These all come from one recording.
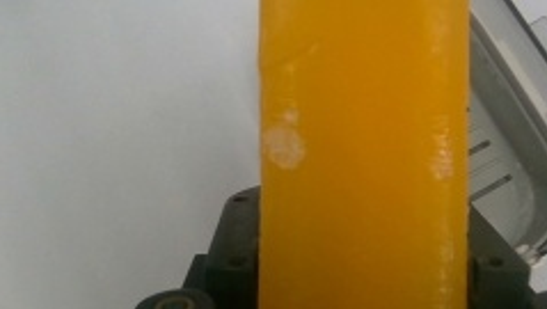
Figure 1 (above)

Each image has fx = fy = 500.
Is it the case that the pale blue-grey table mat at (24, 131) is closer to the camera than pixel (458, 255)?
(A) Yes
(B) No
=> B
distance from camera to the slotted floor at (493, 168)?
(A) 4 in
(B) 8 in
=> B
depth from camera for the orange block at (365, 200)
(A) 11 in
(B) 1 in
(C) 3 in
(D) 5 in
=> C
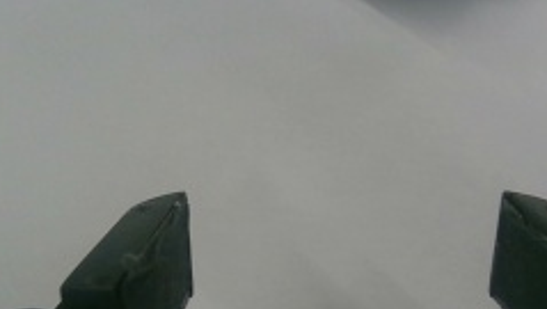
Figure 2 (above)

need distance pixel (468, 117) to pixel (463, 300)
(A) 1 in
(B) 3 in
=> B
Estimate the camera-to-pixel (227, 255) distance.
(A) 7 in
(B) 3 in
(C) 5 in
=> A
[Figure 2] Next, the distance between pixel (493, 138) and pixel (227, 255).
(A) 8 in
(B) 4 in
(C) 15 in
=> B
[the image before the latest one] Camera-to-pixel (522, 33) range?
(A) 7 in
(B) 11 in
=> A
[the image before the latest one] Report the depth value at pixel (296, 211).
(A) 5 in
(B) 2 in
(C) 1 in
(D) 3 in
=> D
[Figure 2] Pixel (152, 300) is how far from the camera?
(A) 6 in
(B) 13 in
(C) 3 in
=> C
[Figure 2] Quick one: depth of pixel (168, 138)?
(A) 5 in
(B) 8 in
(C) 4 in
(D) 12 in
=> B
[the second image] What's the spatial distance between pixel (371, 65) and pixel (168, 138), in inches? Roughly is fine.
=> 4 in
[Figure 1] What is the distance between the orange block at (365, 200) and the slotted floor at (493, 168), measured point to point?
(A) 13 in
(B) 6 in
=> B
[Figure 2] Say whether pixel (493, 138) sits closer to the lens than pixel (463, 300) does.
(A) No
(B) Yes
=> A
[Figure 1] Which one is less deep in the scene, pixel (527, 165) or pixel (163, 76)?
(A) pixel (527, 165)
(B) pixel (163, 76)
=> A
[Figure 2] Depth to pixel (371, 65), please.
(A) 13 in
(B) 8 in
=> B
